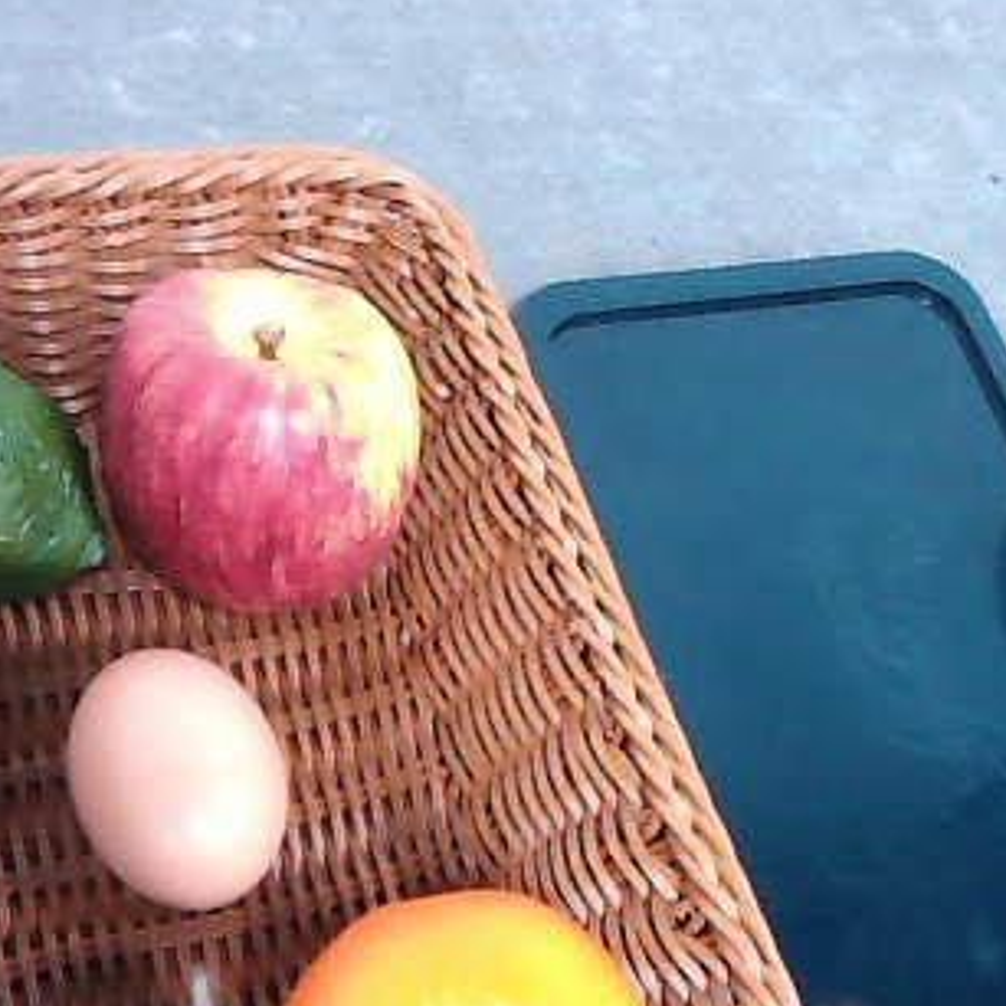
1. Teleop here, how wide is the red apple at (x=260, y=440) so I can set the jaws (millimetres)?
69 millimetres.
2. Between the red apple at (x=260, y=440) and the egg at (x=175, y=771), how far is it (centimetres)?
7.0 centimetres.
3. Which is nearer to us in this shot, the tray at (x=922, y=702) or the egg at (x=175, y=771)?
The egg.
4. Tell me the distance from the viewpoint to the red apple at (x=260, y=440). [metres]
0.307 metres.
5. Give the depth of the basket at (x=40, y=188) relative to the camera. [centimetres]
34.2 centimetres.
